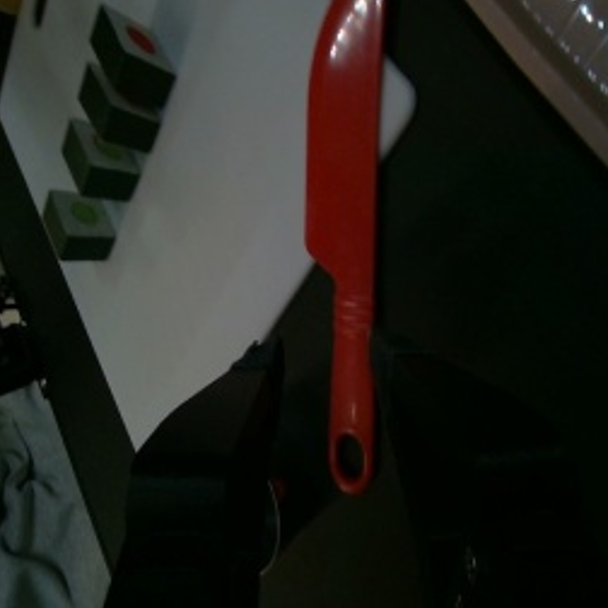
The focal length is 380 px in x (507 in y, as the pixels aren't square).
Less than 30 cm between the lens and the red knife seen at (338,165)? Return a boolean. Answer: true
Less than 70 cm between the lens and point (51,145)? Return a boolean. Answer: true
Less than 40 cm between the lens and point (167,295)? Return a boolean. Answer: true
Less than 10 cm between the lens and point (172,380)? Return a boolean. Answer: false
